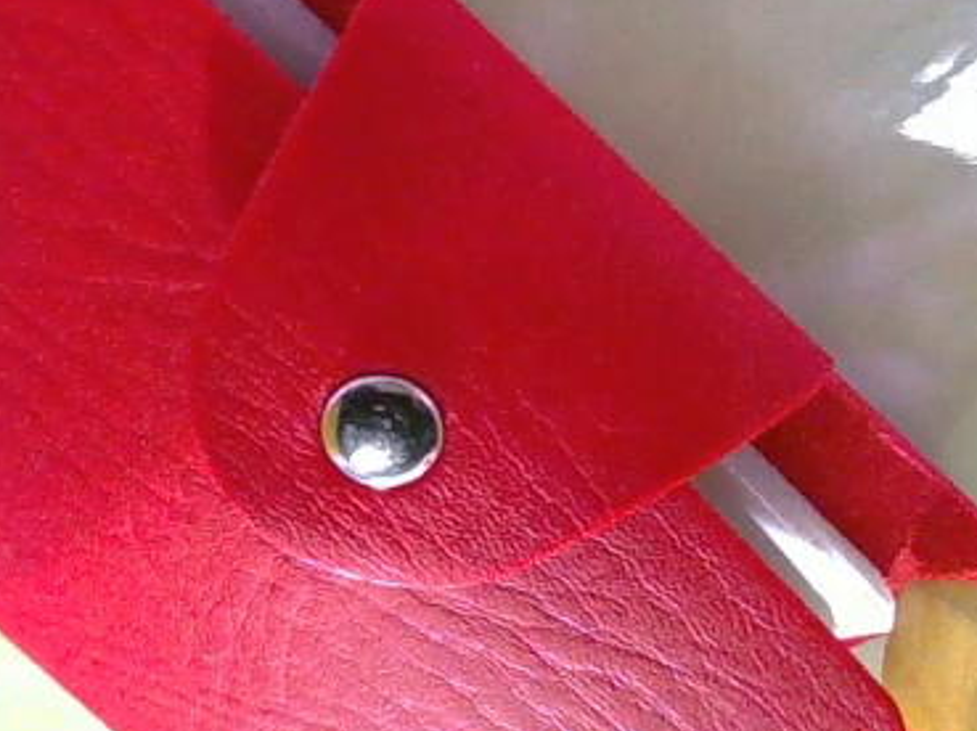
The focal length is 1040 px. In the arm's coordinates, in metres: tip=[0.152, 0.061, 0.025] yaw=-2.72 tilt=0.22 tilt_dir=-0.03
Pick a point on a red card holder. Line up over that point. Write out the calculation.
Red card holder: at (46, 268)
Spot straight below the gripper: (429, 646)
Gap right in the image ≈ -0.030 m
Gap up in the image ≈ 0.036 m
Image right, in the arm's axes = (cos(yaw), sin(yaw)) = (cos(-2.72), sin(-2.72)) = (-0.912, -0.409)
Image up, in the arm's axes = (-sin(yaw), cos(yaw)) = (0.409, -0.912)
Move = gap right × image right + gap up × image up = -0.030 × (-0.912, -0.409) + 0.036 × (0.409, -0.912) = (0.042, -0.021) m
Target = tip + move = (0.152, 0.061) + (0.042, -0.021) = (0.194, 0.040) m
Distance to move = √(0.042² + (-0.021)²) = 0.047 m
Lined up before moving (within 0.02 m)? 0.047 ≥ 0.02, so no
